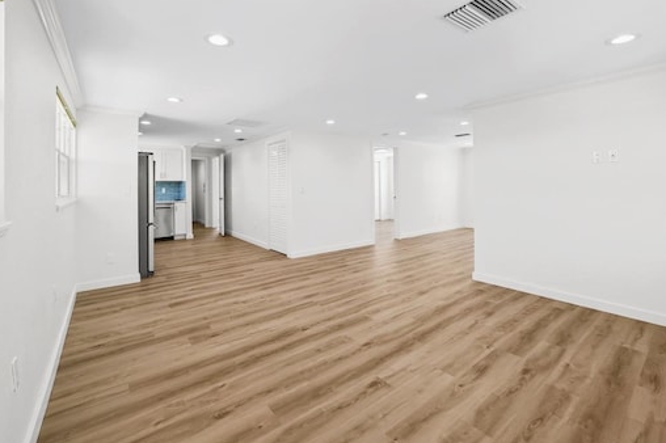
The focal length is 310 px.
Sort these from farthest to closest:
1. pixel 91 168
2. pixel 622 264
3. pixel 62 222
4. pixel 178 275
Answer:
pixel 178 275 → pixel 91 168 → pixel 622 264 → pixel 62 222

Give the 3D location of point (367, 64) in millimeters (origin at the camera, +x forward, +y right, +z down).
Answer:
(2734, 315, -1443)

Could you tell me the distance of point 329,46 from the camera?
2.37 m

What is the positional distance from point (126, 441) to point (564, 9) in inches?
141

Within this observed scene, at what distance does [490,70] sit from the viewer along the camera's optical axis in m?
2.91

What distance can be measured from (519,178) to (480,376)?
268 cm

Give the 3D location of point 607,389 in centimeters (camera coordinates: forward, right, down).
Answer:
(209, 178, 108)

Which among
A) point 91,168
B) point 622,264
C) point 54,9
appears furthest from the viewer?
point 91,168

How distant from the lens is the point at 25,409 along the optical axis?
1.52 metres

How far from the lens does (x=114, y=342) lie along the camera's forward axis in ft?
8.68

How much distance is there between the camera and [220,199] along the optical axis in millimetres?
8290

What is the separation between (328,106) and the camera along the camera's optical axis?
4.16m

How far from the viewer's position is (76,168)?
3.80 meters

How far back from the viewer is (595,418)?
6.06ft

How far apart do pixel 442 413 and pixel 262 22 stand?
271 centimetres

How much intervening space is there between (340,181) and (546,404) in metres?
4.95

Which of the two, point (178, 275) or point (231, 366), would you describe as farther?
point (178, 275)

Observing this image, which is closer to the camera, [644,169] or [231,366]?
[231,366]

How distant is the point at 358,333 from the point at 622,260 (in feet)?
9.26

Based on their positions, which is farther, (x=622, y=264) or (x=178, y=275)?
(x=178, y=275)

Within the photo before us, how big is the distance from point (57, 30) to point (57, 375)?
2416mm

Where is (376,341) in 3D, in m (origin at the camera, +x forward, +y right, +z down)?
(2.66, 0.37, 1.00)

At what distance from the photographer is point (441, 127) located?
226 inches
